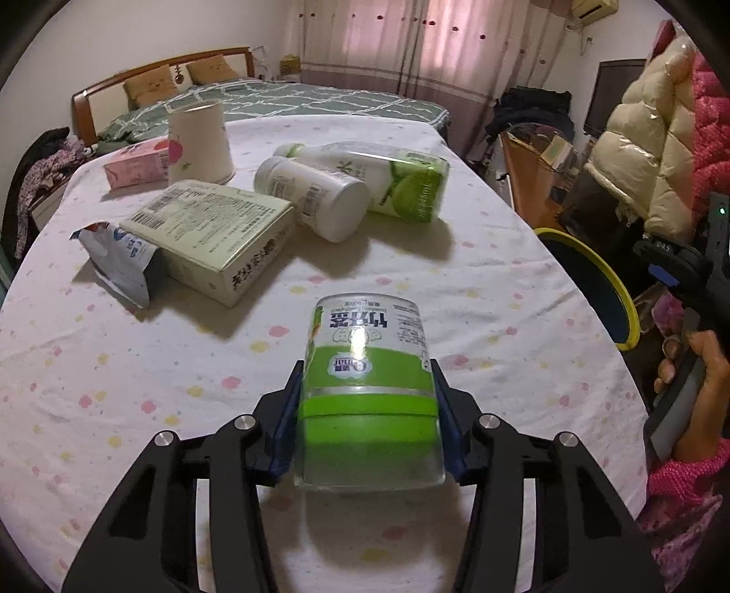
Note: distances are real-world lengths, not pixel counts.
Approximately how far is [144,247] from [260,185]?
98 mm

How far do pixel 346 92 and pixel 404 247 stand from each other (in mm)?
2147

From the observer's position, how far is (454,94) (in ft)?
6.959

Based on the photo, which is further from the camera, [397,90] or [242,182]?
[397,90]

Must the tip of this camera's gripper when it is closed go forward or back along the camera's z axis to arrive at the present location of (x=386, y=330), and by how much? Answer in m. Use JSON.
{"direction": "back", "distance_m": 0.033}

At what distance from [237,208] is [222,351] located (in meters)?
0.091

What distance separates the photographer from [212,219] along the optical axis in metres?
0.151

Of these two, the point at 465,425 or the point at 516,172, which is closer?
the point at 465,425

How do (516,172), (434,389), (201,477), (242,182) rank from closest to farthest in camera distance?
1. (201,477)
2. (434,389)
3. (242,182)
4. (516,172)

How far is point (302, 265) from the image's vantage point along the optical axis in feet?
0.586

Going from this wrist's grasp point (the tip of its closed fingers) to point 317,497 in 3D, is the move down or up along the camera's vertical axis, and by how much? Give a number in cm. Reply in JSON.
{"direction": "down", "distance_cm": 4.7}

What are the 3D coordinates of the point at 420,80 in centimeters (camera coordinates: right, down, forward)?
(59.6, -225.4, 217.4)

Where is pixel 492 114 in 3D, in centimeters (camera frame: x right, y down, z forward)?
(125.9, -181.1, 207.5)

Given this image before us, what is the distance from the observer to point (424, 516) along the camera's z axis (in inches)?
3.66

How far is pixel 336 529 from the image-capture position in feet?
0.282

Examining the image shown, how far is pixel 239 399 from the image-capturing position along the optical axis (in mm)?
117

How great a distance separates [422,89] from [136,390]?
10.310ft

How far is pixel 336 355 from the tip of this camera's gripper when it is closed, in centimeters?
4.3

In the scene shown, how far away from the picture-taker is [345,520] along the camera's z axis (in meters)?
0.089

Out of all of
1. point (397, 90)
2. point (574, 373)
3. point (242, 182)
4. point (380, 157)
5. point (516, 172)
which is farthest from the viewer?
point (397, 90)

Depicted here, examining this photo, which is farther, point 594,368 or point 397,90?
point 397,90

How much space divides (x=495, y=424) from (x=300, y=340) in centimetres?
10.3

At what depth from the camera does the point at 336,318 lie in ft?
0.332

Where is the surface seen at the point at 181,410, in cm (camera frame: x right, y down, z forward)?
(-8.7, 5.3, 10.7)

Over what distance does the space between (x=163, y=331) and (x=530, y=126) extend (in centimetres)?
234.4

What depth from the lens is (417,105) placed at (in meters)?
1.598

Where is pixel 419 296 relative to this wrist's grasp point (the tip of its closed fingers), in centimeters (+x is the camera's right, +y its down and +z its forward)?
(3.6, -3.7, 4.4)
